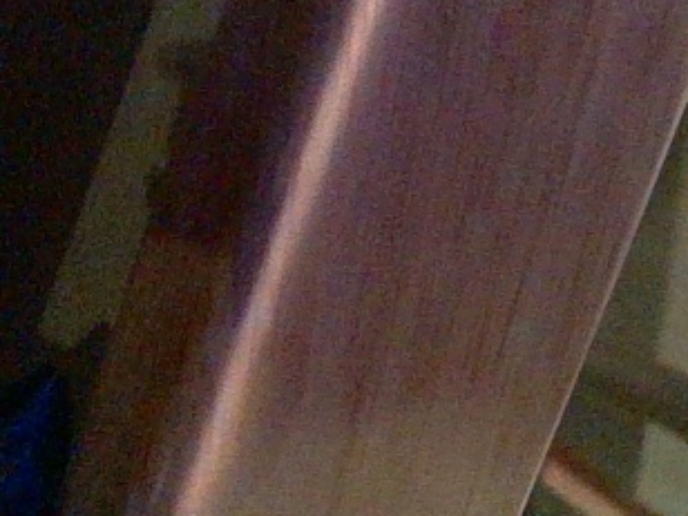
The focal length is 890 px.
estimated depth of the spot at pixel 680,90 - 9.1 centimetres
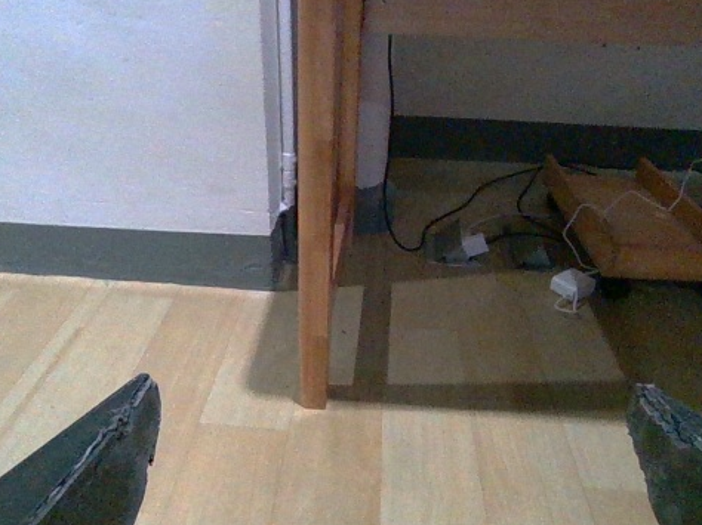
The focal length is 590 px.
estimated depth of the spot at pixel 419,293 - 106.5 centimetres
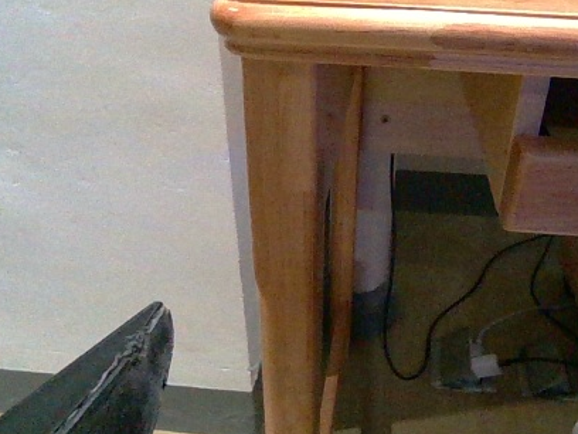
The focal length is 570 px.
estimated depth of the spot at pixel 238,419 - 91.5 centimetres
